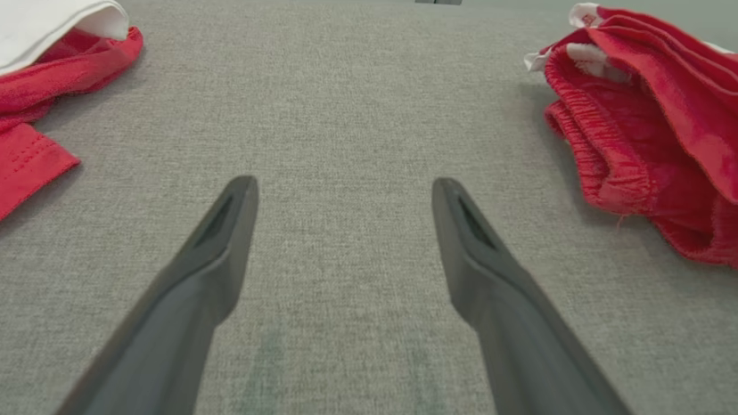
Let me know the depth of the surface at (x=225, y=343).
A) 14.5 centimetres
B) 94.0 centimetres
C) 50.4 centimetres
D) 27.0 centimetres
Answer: A
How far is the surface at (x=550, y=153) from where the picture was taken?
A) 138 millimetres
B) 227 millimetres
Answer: B
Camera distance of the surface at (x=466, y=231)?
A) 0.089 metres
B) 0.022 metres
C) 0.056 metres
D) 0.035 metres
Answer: A
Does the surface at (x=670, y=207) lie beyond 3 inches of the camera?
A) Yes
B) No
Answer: A
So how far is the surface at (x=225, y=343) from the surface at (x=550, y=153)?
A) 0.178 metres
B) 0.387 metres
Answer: A
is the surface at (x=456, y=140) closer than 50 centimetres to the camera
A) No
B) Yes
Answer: B
